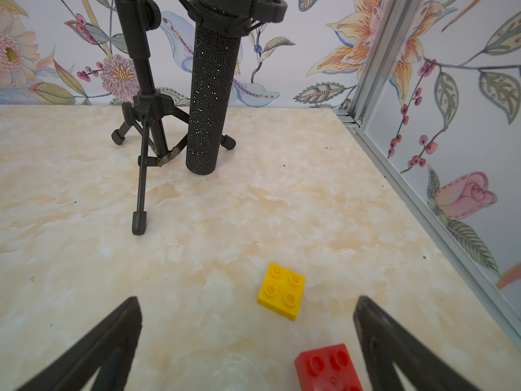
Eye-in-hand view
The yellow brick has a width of 3.2 cm.
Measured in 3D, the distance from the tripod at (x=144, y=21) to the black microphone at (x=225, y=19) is 7.6 cm.
